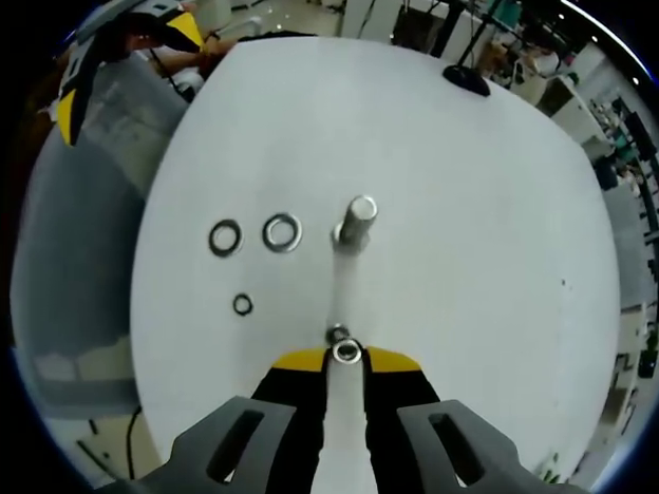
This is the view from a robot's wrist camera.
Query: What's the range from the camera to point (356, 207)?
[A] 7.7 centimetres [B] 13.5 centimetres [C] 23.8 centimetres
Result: B
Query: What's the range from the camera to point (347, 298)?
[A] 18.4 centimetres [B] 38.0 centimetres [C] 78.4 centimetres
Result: A
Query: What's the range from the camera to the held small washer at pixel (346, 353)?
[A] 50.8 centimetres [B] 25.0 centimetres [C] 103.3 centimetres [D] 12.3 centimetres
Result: D
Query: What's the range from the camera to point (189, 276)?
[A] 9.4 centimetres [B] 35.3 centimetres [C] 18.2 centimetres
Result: C
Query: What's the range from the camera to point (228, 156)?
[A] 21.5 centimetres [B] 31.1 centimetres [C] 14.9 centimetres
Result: A
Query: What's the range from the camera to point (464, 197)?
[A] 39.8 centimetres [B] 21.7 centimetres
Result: B
